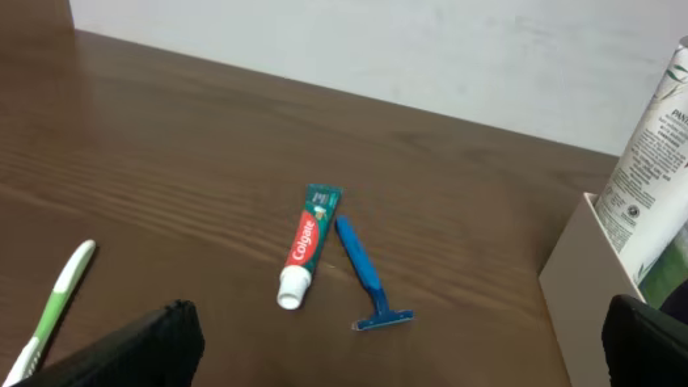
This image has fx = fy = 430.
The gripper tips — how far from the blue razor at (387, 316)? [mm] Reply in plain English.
From the end effector fingertips to the blue razor at (387, 316) it is 209 millimetres.
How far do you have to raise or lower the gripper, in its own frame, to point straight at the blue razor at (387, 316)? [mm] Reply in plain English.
For the arm to point straight at the blue razor at (387, 316), its up/down shift in gripper coordinates is 148 millimetres down.
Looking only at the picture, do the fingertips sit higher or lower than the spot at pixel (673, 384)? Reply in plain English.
The fingertips are higher in the picture.
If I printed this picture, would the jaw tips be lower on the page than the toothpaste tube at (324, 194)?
Yes.
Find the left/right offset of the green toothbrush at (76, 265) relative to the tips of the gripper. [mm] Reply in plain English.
The off-center distance of the green toothbrush at (76, 265) from the gripper centerline is 209 millimetres left.
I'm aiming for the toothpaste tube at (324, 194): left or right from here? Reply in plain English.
Compared with the jaws, the toothpaste tube at (324, 194) is off to the left.
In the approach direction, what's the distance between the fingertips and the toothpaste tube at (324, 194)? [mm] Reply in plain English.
Moving straight along its axis, the tool tip reaches the level of the toothpaste tube at (324, 194) after 268 millimetres.
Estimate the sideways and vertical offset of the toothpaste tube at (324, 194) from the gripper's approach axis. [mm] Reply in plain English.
In the tool frame, pointing the fingers straight at the toothpaste tube at (324, 194) calls for a shift of 63 millimetres left and 119 millimetres down.
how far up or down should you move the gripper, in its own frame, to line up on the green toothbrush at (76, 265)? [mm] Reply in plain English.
The TCP, moving up or down in the end effector's frame to center on the green toothbrush at (76, 265), needs to go 108 millimetres down.
